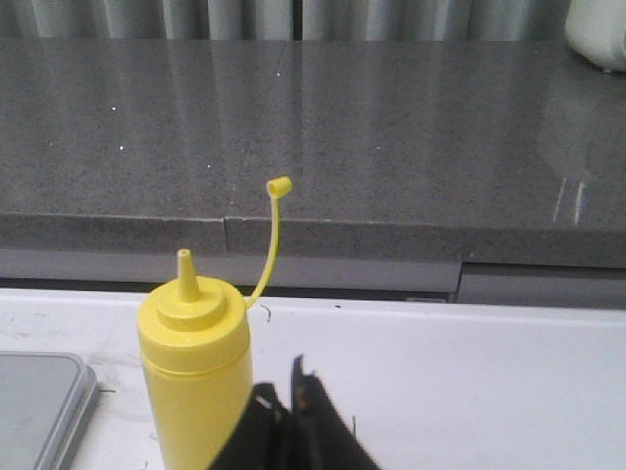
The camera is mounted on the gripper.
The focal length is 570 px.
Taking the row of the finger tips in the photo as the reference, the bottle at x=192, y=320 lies above it.
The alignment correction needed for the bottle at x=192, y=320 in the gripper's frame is 48 millimetres left and 59 millimetres down.
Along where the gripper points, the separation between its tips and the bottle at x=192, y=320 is 169 millimetres.
